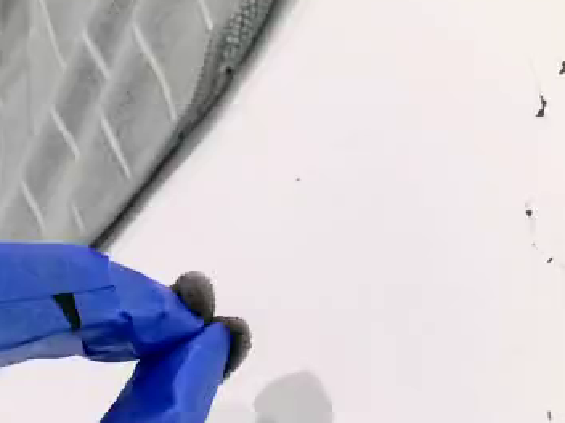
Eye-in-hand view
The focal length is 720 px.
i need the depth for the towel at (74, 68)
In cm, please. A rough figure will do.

32 centimetres

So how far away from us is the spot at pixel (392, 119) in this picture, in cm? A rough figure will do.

18 centimetres

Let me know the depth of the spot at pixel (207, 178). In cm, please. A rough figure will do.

22 centimetres

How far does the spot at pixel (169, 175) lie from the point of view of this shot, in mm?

233 millimetres

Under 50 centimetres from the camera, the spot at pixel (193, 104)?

yep

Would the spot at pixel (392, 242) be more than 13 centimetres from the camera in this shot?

yep

